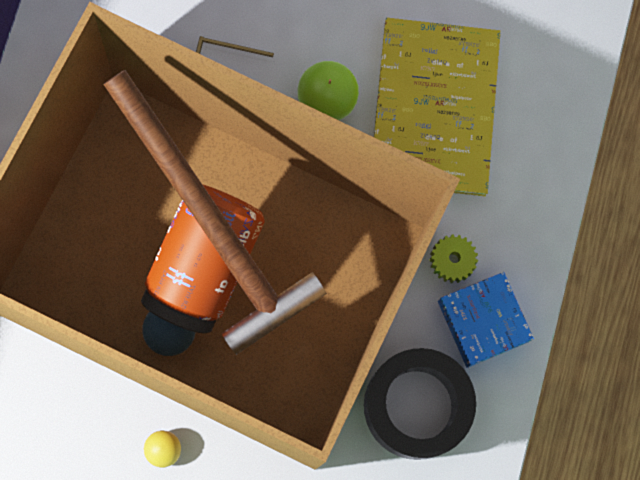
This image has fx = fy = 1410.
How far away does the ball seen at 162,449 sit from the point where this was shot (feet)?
4.8 ft
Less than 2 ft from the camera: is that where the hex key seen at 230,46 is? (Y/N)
N
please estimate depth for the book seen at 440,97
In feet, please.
5.2 ft
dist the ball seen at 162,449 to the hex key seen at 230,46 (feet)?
1.5 ft
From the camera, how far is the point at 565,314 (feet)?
7.3 ft
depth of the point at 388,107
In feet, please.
5.2 ft
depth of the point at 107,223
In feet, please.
5.1 ft
